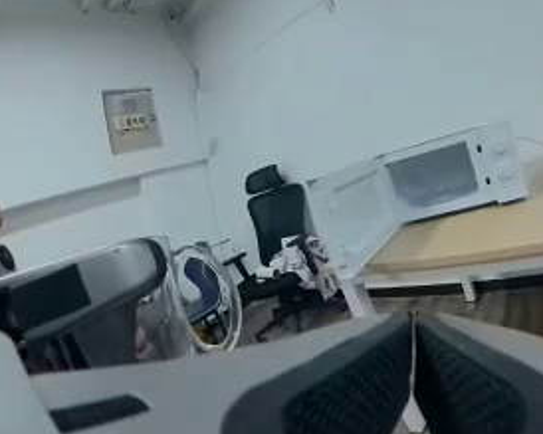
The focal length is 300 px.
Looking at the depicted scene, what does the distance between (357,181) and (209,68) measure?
8.935 feet

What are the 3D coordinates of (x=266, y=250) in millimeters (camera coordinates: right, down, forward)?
(-42, 269, 2559)

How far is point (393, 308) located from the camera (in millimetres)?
1914

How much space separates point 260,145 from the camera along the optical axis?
2.64 meters

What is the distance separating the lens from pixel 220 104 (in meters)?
2.95

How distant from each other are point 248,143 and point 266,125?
11.52 inches

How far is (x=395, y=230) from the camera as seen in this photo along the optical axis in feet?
3.00

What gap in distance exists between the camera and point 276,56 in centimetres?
225.1

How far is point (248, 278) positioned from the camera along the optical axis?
94.83 inches

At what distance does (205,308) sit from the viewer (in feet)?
7.43

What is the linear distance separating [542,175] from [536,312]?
82.6 centimetres

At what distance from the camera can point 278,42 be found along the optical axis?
7.219ft

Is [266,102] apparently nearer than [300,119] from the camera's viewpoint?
No

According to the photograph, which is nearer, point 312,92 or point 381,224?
point 381,224

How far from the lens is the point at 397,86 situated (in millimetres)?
1552

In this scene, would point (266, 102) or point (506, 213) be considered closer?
point (506, 213)

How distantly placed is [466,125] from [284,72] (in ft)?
4.82

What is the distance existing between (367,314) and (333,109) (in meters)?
1.48

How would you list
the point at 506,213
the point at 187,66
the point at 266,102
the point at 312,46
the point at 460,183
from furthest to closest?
the point at 187,66 → the point at 266,102 → the point at 312,46 → the point at 460,183 → the point at 506,213

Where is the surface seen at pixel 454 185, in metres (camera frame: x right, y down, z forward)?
(0.585, -0.093, 0.848)

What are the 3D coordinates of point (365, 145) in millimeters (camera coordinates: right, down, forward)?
(582, -458, 1842)

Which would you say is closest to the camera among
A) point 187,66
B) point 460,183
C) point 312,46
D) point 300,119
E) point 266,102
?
point 460,183

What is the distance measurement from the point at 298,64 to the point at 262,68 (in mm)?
413
